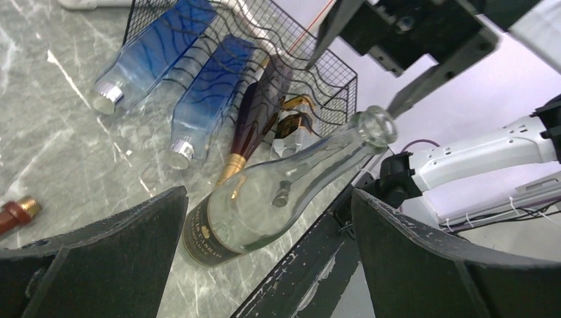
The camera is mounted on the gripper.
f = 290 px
Question: Please report the distance between the lens and the surface at column 124, row 159.
Answer: 14.9 inches

Question: Find which of the surface at column 210, row 121 and the surface at column 270, row 196 lies farther from the camera.
Answer: The surface at column 210, row 121

Question: In this image, is the surface at column 89, row 292 over 1.5 inches away from the camera? Reply YES or NO.
Answer: YES

Question: Which is the more faraway one, the surface at column 325, row 195 or the surface at column 458, row 54?
Answer: The surface at column 325, row 195

Question: Estimate the camera's range to the surface at column 70, row 24.
Answer: 16.6 inches

